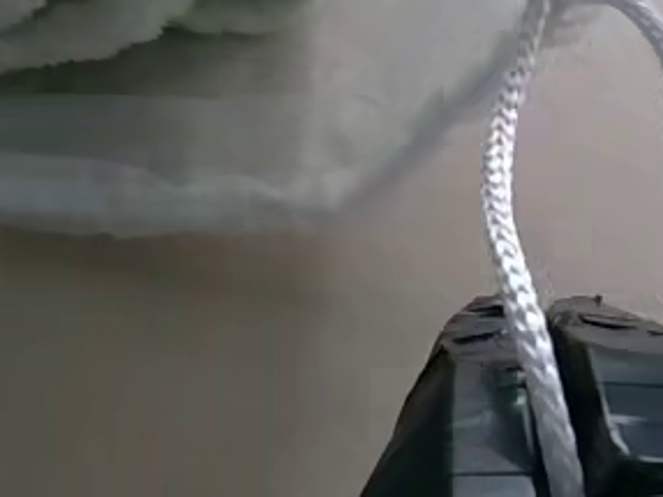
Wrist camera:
Query: Give me the depth of the surface at (98, 320). (in metres) Just the number.
Result: 0.122
Query: Give me the depth of the surface at (470, 382). (in metres) Just the number.
Result: 0.069
Query: Give me the depth of the surface at (620, 382). (in metres) Just the number.
Result: 0.066
Query: Give me the depth of the surface at (246, 426). (in metres) Just the number.
Result: 0.116
Query: Give me the depth of the surface at (225, 38). (in metres) Just the number.
Result: 0.140
Query: Give me the depth of the surface at (287, 1). (in metres) Just the number.
Result: 0.134
